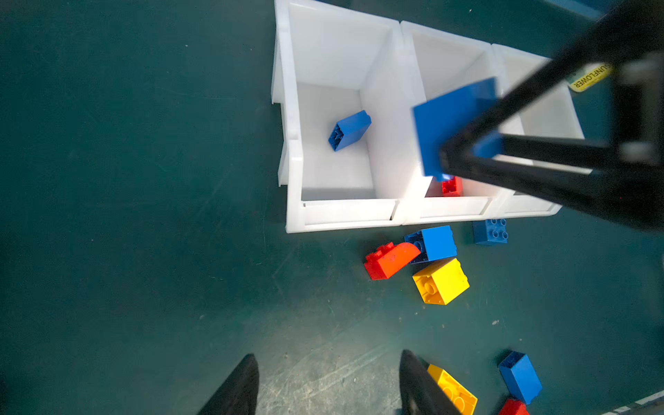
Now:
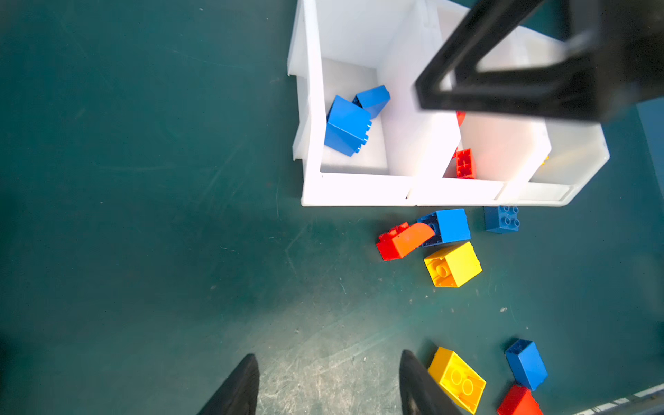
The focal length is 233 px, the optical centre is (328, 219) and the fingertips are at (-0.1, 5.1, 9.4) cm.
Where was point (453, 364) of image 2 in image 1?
[444, 381]
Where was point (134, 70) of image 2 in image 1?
[122, 108]
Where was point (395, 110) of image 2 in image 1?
[378, 132]
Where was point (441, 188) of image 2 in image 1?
[425, 207]
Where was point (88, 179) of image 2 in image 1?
[79, 218]
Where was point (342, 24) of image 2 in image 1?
[321, 54]
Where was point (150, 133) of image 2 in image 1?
[139, 169]
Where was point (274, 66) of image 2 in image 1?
[258, 95]
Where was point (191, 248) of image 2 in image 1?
[180, 279]
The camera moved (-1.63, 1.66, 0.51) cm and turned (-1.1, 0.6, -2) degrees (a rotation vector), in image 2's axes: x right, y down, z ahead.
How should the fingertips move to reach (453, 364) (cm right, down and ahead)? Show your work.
Match in image 1: (444, 381)
Lens distortion: small
With the camera's turn undone = (444, 381) rotated by (1.1, -0.6, 2) degrees = (434, 377)
Parallax in x = 434 - 453 = -19 px
Pixels from centre = 434 - 328 = 106 px
Depth = (focal length · move right - pixels from centre · move ahead) / parallax = (233 · (-1.63) - 106 · 0.51) / (-19) = (-379.79 - 54.06) / (-19) = -433.85 / (-19) = 22.8 cm
Right of the camera ≈ 12.3 cm
Down from the camera ≈ 13.3 cm
From the fingertips = (right, down, depth) - fingertips = (12.3, 13.3, 22.8) - (-0.1, 5.1, 9.4) = (12.4, 8.2, 13.4) cm
Would closing now pinch that exact spot? no
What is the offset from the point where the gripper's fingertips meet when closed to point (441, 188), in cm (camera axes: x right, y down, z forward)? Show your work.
Match in image 1: (425, 207)
Lens distortion: small
With the camera's turn undone = (425, 207) rotated by (1.1, -0.6, 2) degrees = (423, 206)
Parallax in x = 423 - 441 = -18 px
Pixels from centre = 423 - 328 = 95 px
Depth = (focal length · move right - pixels from centre · move ahead) / parallax = (233 · (-1.63) - 95 · 0.51) / (-18) = (-379.79 - 48.45) / (-18) = -428.24 / (-18) = 23.8 cm
Right of the camera ≈ 11.5 cm
Down from the camera ≈ -2.9 cm
From the fingertips = (right, down, depth) - fingertips = (11.5, -2.9, 23.8) - (-0.1, 5.1, 9.4) = (11.6, -8.0, 14.4) cm
Would closing now pinch that exact spot? no
